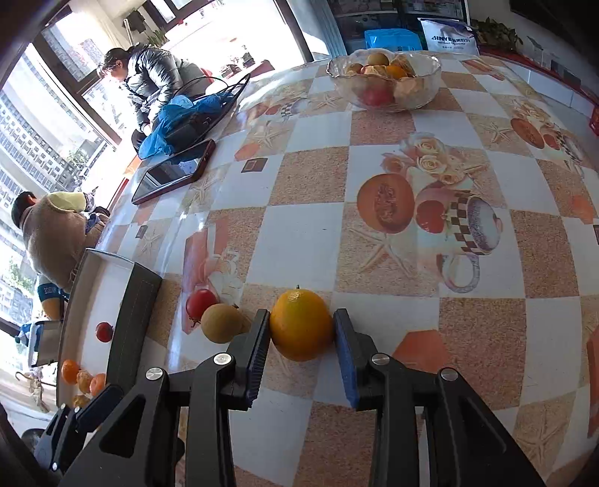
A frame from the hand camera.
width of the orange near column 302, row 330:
3.1 cm
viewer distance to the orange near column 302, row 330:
10.3 cm
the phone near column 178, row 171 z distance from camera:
26.3 cm
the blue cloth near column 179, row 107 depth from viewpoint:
27.9 cm
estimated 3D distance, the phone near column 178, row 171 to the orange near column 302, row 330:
27.4 cm
